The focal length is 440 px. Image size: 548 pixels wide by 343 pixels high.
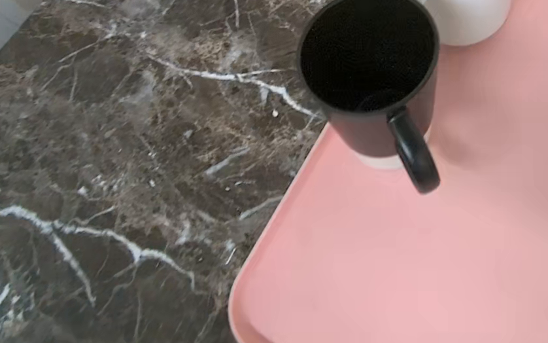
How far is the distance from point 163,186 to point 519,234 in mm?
290

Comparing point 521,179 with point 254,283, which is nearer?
point 521,179

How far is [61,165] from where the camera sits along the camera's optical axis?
18.02 inches

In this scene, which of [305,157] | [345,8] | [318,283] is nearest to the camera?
[345,8]

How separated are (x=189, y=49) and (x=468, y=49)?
27.1 centimetres

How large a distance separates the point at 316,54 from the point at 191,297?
0.644 feet

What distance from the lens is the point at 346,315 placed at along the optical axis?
0.30 meters

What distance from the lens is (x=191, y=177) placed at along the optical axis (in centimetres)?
39.8

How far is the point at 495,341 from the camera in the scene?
0.863 ft

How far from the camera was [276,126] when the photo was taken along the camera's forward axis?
15.17 inches

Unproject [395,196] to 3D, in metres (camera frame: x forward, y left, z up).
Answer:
(0.319, -0.093, -0.017)

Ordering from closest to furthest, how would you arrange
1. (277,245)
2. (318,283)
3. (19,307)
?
1. (318,283)
2. (277,245)
3. (19,307)

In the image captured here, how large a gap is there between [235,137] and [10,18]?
0.40m

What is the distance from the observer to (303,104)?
384mm

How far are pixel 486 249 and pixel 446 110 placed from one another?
0.342 ft

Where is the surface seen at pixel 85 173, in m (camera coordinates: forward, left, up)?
(0.443, 0.166, 0.001)

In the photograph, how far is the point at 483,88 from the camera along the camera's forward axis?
0.32 meters

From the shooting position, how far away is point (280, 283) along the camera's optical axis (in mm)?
330

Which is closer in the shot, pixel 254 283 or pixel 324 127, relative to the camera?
pixel 254 283

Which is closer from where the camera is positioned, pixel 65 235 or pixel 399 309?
pixel 399 309

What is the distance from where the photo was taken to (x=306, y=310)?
0.32m

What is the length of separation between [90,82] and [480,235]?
0.40m

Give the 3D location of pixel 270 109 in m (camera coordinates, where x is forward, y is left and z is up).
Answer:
(0.394, 0.000, 0.052)
